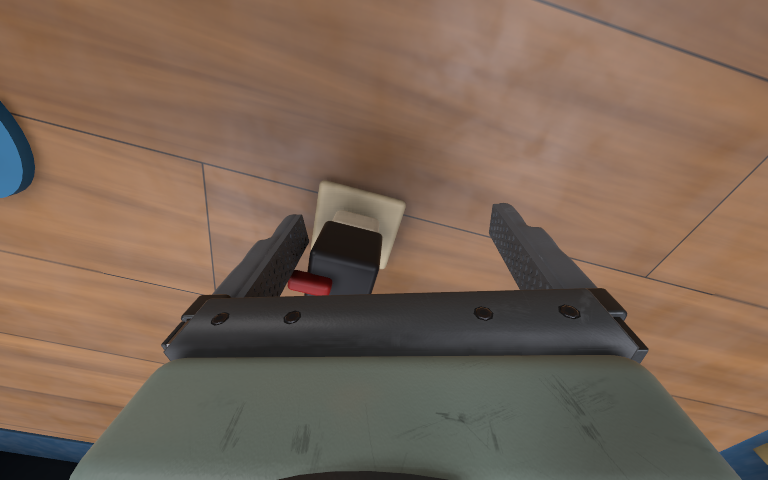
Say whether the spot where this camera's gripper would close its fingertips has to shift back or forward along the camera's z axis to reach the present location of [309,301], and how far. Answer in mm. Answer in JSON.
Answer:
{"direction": "back", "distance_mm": 85}

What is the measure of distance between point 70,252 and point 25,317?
145 millimetres

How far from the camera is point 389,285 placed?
251mm

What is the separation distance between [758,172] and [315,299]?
29.8 cm

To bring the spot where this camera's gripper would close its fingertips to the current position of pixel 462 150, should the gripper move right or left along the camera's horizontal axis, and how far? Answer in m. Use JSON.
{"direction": "right", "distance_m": 0.047}

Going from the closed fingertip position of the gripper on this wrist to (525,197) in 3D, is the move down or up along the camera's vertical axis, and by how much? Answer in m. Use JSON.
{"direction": "up", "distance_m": 0.022}

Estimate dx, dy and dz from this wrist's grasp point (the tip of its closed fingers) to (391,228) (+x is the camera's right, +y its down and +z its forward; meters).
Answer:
(-0.001, 0.001, 0.047)

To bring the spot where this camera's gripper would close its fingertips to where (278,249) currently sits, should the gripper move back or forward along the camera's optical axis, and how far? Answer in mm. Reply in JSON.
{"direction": "back", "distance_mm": 32}

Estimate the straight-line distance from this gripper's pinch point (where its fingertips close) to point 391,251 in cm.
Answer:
7.0

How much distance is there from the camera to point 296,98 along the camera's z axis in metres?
0.173

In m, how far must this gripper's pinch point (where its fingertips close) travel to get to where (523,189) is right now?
0.104

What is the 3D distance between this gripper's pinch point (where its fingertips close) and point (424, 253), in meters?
0.075

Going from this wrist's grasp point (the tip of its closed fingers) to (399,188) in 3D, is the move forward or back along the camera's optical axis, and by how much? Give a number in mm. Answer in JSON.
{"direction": "forward", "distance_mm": 38}

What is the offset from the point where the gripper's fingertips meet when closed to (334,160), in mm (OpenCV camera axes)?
(-42, -47, 29)

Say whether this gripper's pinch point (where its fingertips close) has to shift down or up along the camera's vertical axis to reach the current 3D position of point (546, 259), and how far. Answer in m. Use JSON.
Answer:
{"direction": "down", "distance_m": 0.017}

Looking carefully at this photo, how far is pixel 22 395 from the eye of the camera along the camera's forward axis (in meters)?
0.399

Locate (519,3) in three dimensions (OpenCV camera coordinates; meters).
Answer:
(0.072, -0.126, 0.143)

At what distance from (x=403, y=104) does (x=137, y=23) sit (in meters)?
0.161

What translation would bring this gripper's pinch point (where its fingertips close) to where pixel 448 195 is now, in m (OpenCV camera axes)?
(0.041, -0.023, 0.038)

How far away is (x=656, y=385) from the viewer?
5.0 centimetres
